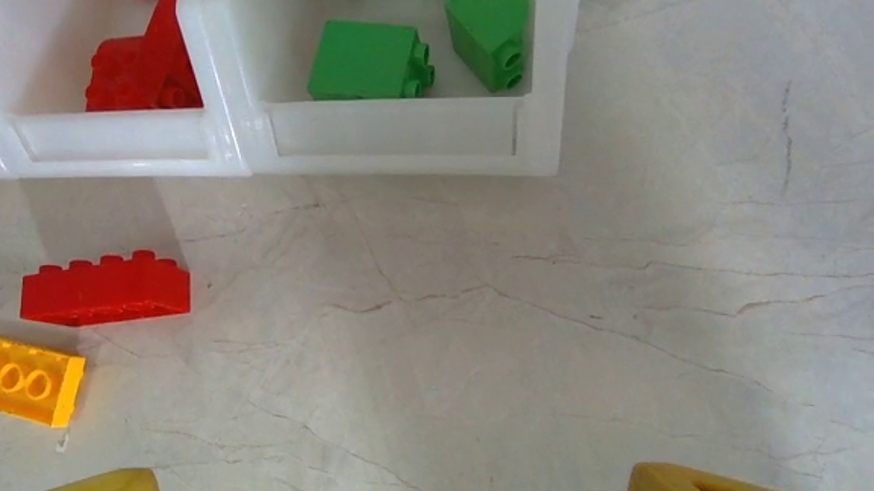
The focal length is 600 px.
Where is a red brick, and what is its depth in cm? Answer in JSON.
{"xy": [106, 290], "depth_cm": 24.4}
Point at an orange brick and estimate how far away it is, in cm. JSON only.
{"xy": [18, 379], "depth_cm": 27.1}
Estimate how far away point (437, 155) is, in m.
0.216
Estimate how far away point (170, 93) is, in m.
0.259
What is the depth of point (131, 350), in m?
0.272
